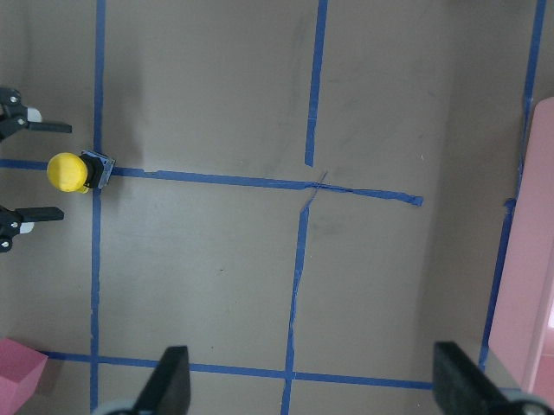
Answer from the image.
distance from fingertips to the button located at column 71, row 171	323 millimeters
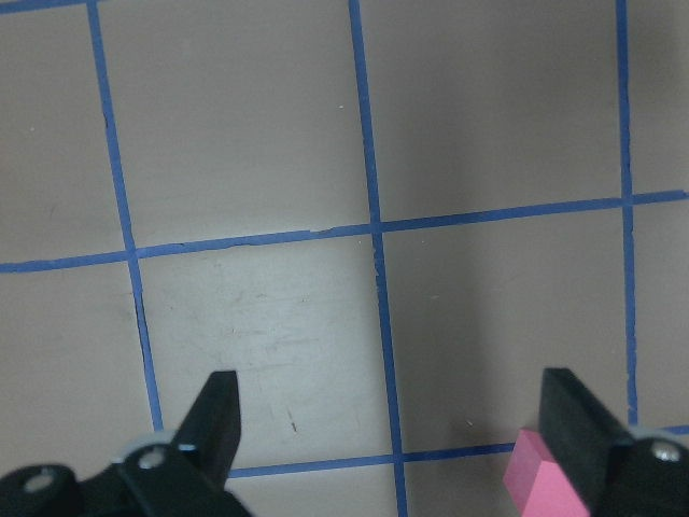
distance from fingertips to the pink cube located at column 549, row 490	368 millimeters
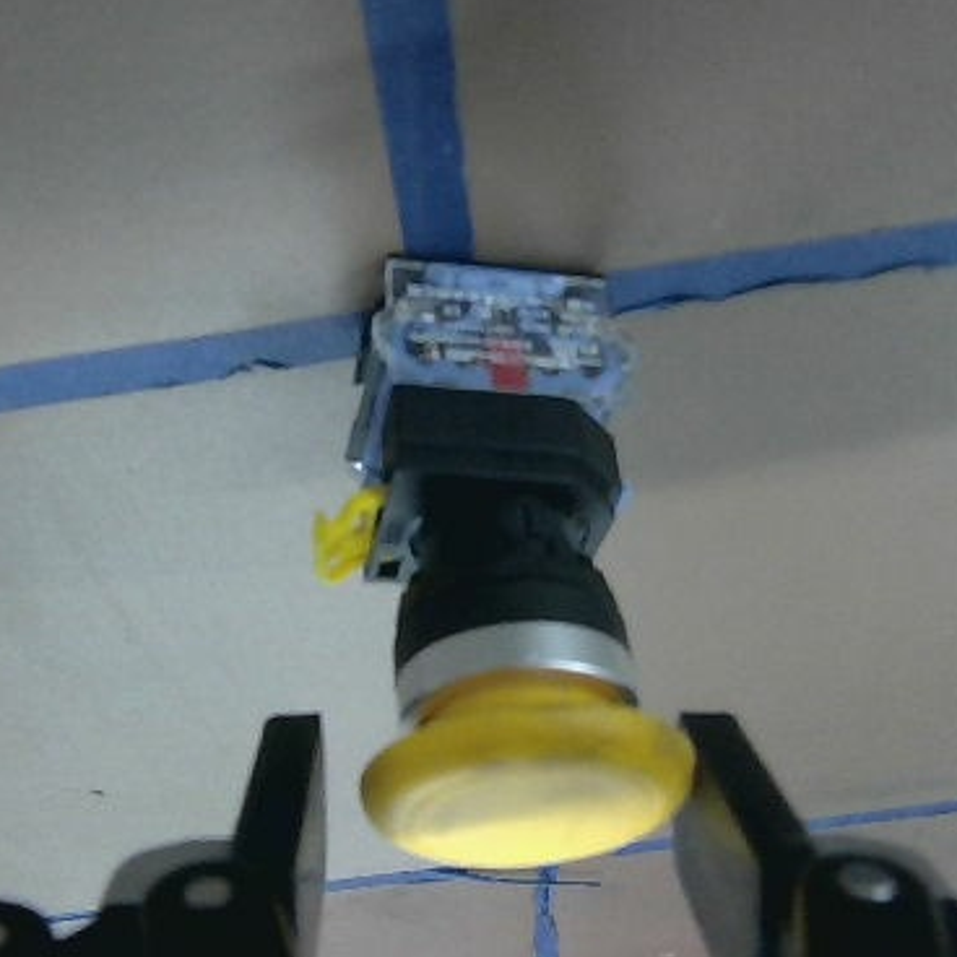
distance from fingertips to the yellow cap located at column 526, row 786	29 millimeters
